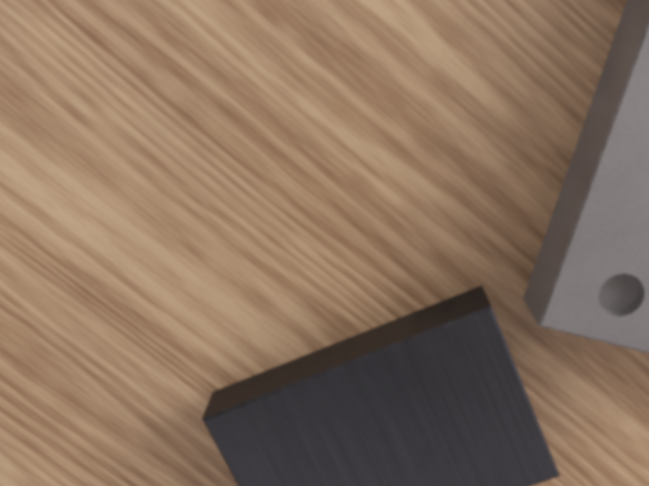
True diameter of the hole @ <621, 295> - 1.1 centimetres
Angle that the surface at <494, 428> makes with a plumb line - 90 deg
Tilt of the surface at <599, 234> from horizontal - 0 deg
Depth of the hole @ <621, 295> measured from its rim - 0.4 centimetres
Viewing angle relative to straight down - 15 deg
